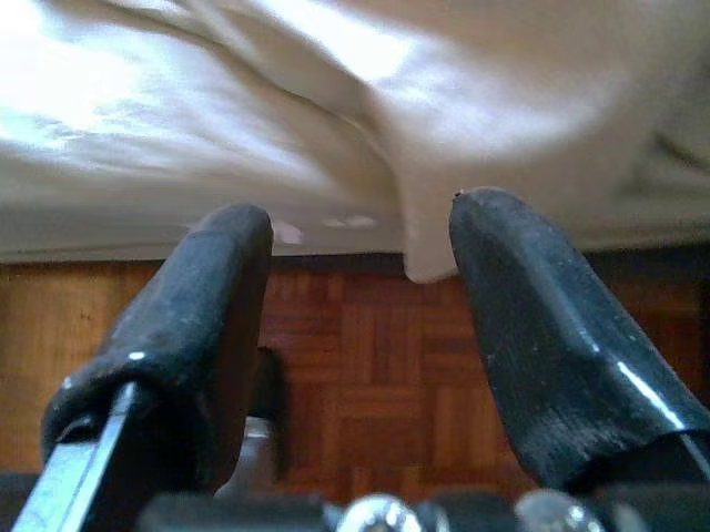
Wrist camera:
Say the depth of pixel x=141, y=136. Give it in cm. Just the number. 26.3
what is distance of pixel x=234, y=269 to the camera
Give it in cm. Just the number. 6.6
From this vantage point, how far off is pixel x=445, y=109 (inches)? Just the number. 6.9
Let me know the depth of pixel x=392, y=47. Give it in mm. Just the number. 172
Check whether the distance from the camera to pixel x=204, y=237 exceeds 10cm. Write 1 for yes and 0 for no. 0
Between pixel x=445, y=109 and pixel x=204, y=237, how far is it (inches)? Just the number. 5.3
